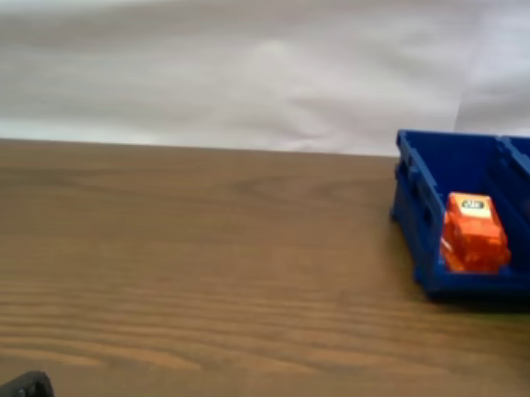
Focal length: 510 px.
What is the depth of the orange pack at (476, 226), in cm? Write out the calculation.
Actual size ≈ 6.5 cm
Edge pixels: (474, 272), (478, 195)
Apparent size = √((478 - 474)² + (272 - 195)²) = 77 px
Depth = focal length · actual size / apparent size = 510 · 6.5 / 77 = 43.1 cm
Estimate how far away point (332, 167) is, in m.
0.608
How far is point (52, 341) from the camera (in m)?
0.343
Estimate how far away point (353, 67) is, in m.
0.583
